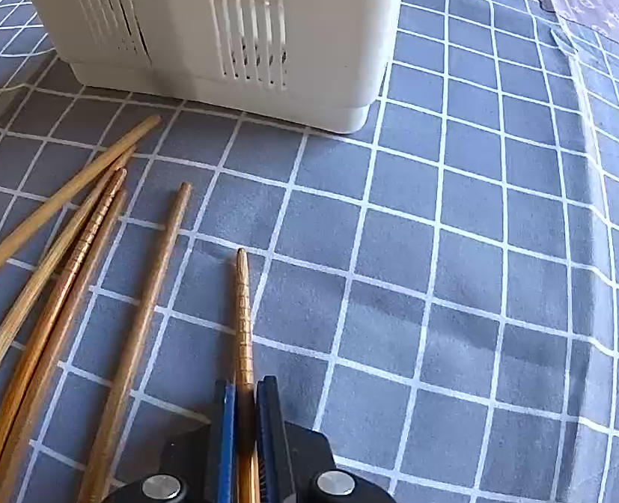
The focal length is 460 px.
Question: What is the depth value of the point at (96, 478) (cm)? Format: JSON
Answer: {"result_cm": 11.0}

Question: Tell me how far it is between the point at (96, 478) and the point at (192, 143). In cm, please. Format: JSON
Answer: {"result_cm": 12.2}

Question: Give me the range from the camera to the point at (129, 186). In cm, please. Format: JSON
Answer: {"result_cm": 15.8}

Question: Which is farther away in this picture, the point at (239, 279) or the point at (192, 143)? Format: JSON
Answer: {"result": "point at (192, 143)"}

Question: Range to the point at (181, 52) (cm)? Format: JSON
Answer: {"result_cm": 15.0}

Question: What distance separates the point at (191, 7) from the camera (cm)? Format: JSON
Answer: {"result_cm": 13.0}

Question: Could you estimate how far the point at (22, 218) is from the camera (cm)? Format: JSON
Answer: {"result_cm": 15.0}

